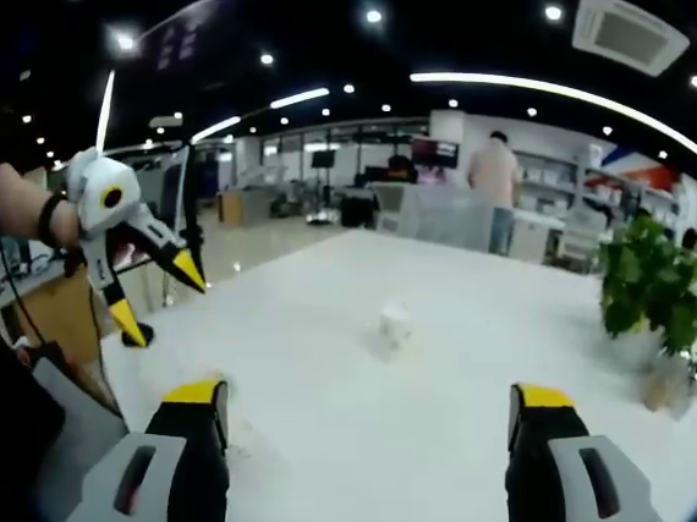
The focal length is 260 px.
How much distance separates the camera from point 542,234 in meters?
2.192

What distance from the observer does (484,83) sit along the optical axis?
3.209 metres

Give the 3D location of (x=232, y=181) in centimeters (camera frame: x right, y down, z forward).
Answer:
(-267.1, -184.0, 537.7)

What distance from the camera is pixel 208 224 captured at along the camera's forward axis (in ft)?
17.779

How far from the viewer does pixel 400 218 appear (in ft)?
4.020

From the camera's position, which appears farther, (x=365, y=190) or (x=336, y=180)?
(x=336, y=180)

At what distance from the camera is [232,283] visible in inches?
27.90

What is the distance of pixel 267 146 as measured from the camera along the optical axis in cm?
536.7

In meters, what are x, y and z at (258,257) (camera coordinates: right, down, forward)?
(-1.193, -0.056, 3.308)

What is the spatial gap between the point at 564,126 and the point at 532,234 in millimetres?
3213

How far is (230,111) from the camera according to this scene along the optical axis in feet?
15.265

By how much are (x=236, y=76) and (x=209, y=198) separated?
2955 mm

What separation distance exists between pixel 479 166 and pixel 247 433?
2489 mm

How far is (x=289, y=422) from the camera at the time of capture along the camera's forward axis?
0.289 metres

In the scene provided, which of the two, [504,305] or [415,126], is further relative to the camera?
[415,126]

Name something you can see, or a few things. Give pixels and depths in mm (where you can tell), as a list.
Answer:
- person [494, 176]: 1993 mm
- potted plant [658, 292]

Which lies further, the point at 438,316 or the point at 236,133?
the point at 236,133

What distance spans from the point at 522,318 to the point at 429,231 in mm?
698
